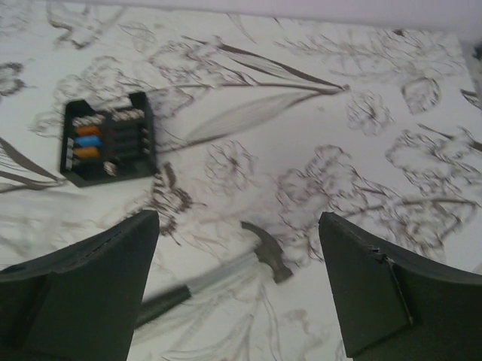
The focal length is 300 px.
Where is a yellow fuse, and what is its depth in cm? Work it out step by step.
Location: (91, 152)
Opposite edges: (74, 153), (98, 152)
Apparent size = sqrt((98 - 74)^2 + (153 - 152)^2) = 24 px
Physical size: about 2.2 cm
Depth = focal length * physical size / apparent size = 300 * 2.2 / 24 = 27.5 cm
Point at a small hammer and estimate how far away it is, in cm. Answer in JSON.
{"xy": [268, 252], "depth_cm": 26.0}
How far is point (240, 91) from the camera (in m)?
0.36
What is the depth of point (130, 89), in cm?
35.6
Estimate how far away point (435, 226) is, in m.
0.29
